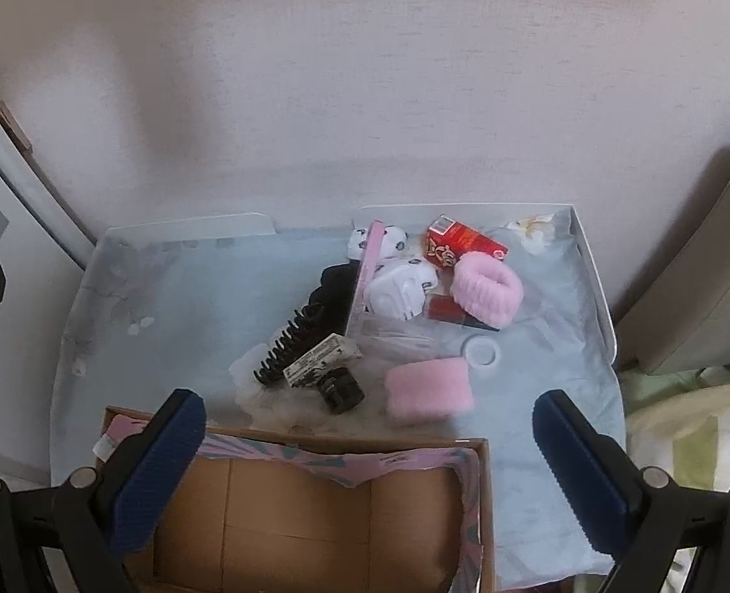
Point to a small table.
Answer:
[551, 483]

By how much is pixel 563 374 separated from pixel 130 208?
53.7 cm

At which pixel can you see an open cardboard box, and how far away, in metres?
(303,535), 0.283 metres

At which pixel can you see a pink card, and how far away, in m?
(362, 275), 0.368 m

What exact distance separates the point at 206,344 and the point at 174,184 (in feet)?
0.614

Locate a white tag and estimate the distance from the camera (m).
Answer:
(317, 357), 0.328 m

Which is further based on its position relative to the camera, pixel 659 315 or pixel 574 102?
pixel 659 315

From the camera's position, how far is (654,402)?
0.472 metres

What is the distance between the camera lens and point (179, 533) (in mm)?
282

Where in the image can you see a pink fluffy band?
[488, 290]

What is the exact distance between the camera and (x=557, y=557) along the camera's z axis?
24.9cm

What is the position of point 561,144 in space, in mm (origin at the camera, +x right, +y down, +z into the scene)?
(195, -149, 328)

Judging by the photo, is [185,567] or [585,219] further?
[585,219]

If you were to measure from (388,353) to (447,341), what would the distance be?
58 millimetres

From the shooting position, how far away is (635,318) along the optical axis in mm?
516

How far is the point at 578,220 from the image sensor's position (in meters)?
0.377

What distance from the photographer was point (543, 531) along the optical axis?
0.264 m

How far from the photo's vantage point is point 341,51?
0.269 meters

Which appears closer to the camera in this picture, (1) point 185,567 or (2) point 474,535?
(2) point 474,535

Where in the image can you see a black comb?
(286, 350)

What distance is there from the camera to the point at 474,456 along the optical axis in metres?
0.237

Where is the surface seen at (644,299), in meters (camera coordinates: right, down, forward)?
(0.428, 0.008, 0.487)

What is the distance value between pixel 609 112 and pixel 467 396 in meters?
0.297
